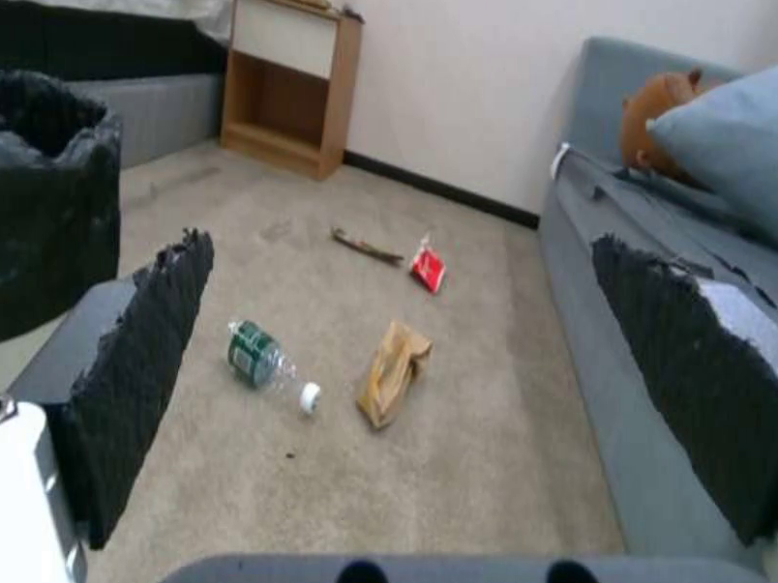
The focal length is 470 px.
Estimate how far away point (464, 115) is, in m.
1.874
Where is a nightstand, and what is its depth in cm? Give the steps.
Location: (294, 54)
Opposite edges: (227, 75), (352, 93)
Apparent size = sqrt((352 - 227)**2 + (93 - 75)**2) = 126 px
True size ~ 46.9 cm
Depth = focal length * true size / apparent size = 470 * 46.9 / 126 = 174.9 cm
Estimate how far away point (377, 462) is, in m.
0.681
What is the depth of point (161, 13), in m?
1.327
